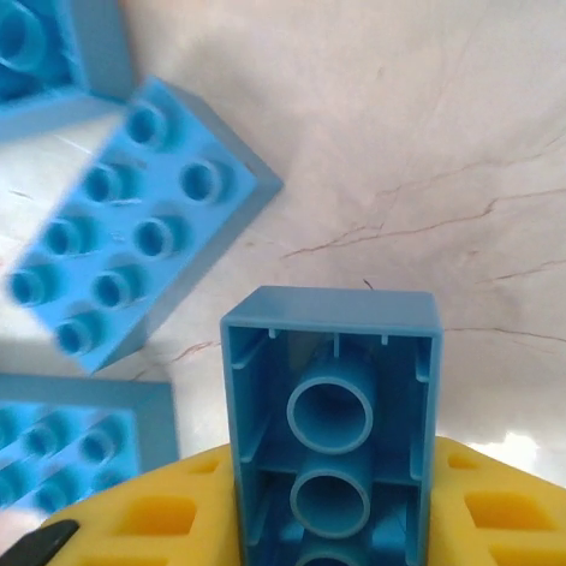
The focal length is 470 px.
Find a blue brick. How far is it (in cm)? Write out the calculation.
Position in the image: (333, 369)
Endpoints: (231, 432), (434, 432)
Apparent span = 434 - 231 = 203 px
True span ≈ 2.9 cm
Depth = focal length * true span / apparent span = 470 * 2.9 / 203 = 6.7 cm
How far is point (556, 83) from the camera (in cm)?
9.8
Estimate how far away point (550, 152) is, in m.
0.100
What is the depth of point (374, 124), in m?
0.107
